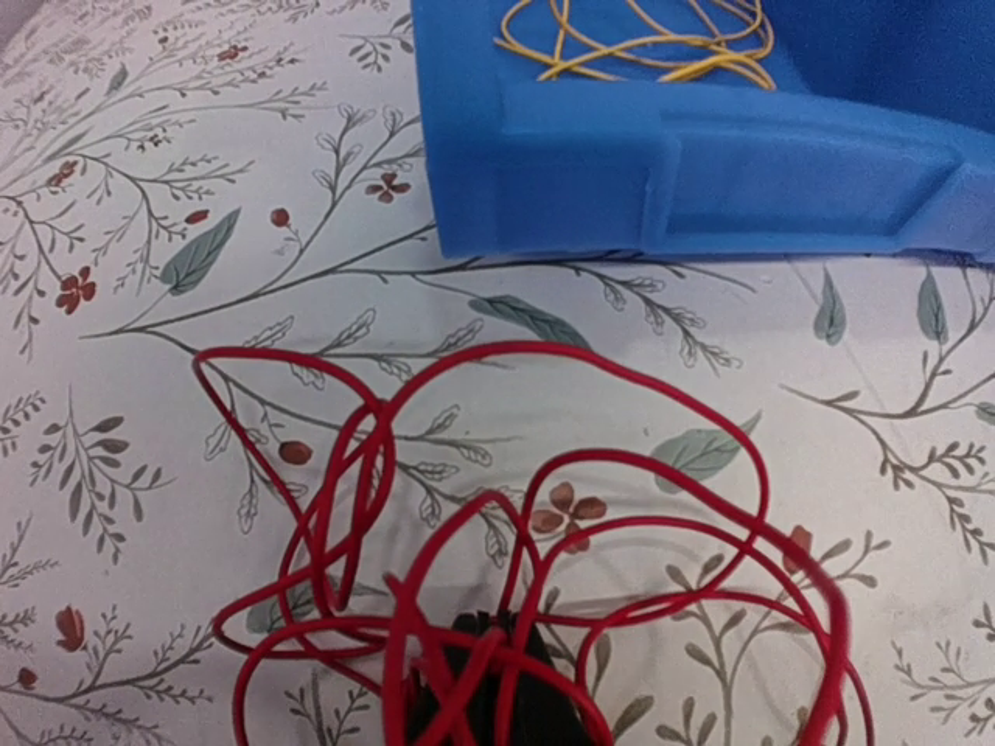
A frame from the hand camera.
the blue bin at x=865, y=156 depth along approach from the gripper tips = 2.9 cm
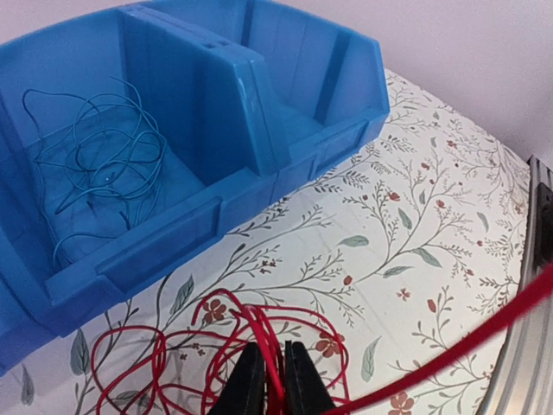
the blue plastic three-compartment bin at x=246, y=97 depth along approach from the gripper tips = 9.5 cm
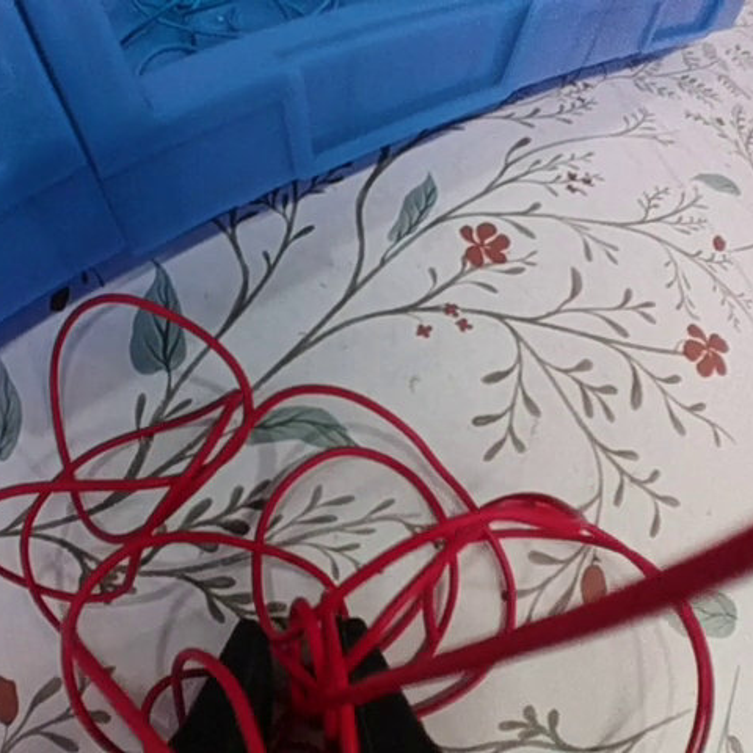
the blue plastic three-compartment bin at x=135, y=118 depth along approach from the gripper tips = 2.7 cm
